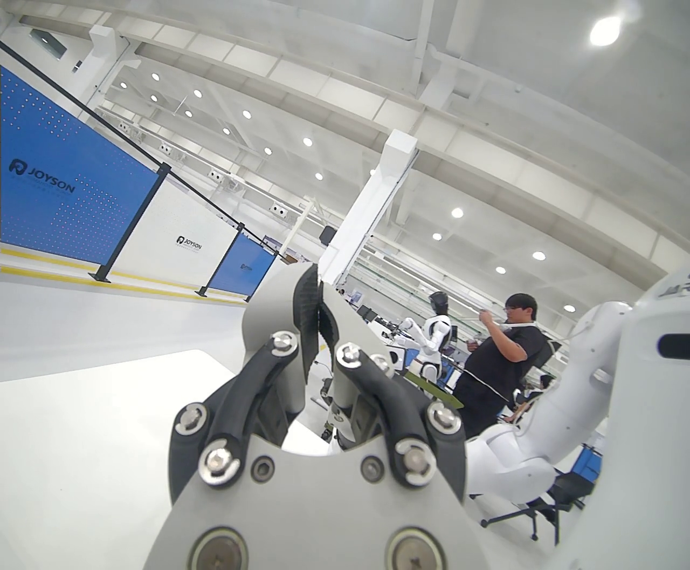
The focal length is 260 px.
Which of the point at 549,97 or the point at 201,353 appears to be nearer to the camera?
the point at 201,353

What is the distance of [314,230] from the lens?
818.4cm

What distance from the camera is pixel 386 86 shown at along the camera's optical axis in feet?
23.231

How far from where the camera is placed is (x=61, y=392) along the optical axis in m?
0.363

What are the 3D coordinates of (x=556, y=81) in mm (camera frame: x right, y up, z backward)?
(4985, 4463, -5045)

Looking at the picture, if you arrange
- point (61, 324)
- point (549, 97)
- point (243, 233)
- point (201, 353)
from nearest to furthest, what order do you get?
point (201, 353), point (61, 324), point (243, 233), point (549, 97)

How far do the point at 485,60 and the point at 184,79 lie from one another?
917.7 cm

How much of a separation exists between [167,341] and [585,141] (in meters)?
9.105

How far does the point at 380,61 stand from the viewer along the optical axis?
664.0cm

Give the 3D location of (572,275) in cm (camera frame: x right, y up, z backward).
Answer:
(752.7, 37.7, -747.3)

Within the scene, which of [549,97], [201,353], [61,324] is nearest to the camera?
[201,353]

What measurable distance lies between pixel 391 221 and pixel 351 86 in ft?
13.782

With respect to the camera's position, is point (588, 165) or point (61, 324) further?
point (588, 165)

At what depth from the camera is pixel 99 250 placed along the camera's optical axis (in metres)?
2.040

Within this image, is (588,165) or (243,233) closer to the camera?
(243,233)

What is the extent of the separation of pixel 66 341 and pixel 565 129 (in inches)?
365.32

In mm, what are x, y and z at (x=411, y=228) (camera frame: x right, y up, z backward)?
(2970, 2078, -9000)

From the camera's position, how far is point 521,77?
5415 millimetres

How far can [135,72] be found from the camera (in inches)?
338.04

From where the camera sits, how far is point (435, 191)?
772.2 centimetres

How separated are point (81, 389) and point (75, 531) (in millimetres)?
234

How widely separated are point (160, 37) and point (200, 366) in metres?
12.398

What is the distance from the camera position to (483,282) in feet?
28.392
